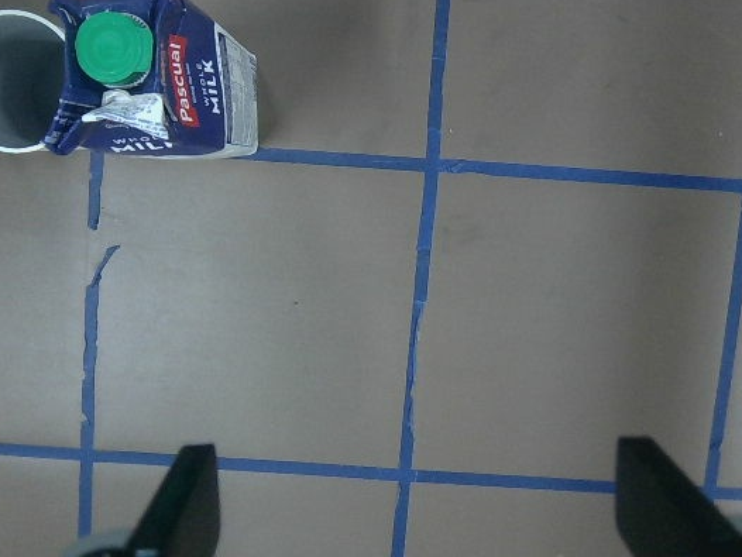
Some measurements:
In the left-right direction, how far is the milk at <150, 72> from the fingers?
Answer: 10.5 cm to the left
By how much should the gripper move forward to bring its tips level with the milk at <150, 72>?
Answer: 13.1 cm
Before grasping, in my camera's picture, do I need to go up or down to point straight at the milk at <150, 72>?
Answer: up
